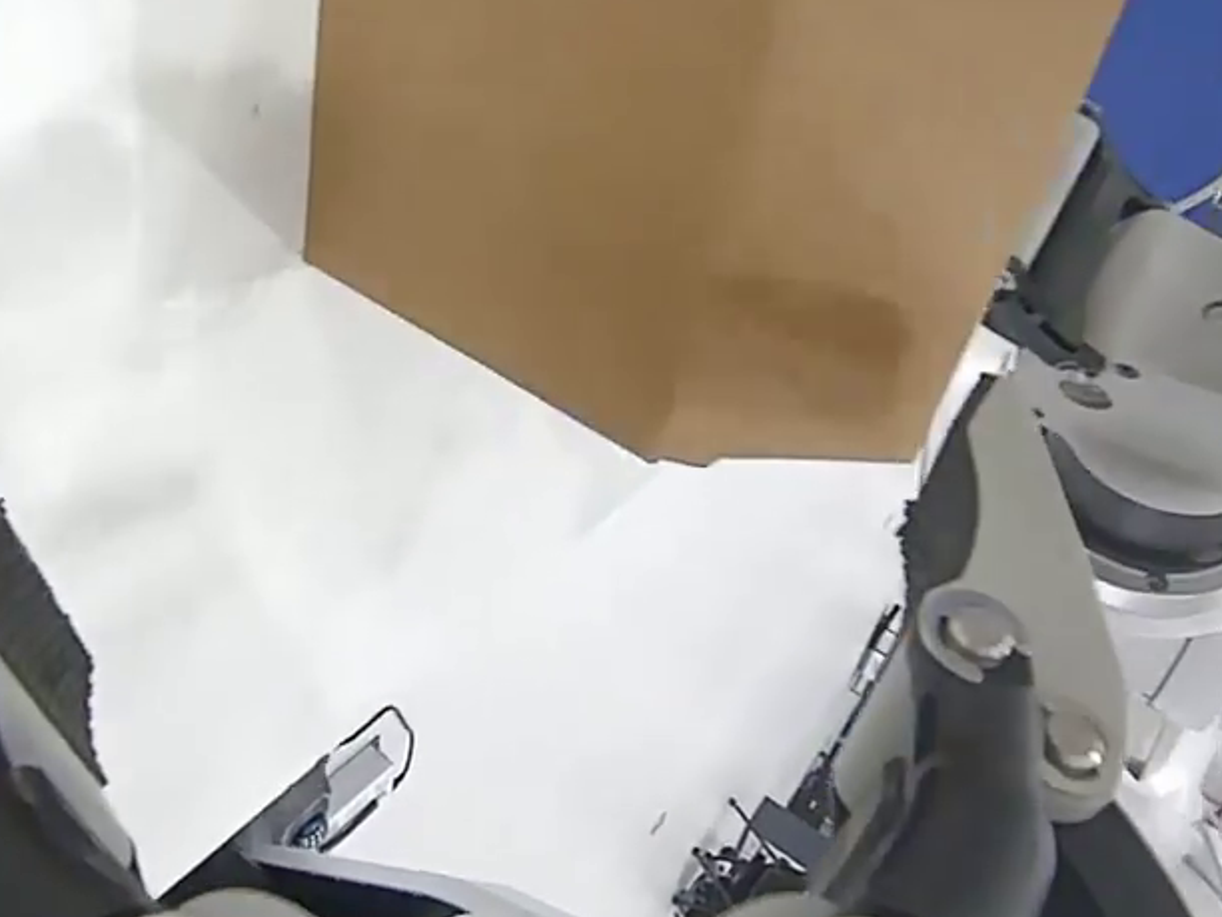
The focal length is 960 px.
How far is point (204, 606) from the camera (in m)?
0.196
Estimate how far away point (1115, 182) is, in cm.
20.6
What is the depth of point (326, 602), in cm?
23.1
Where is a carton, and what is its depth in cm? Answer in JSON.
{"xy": [627, 164], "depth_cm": 12.6}
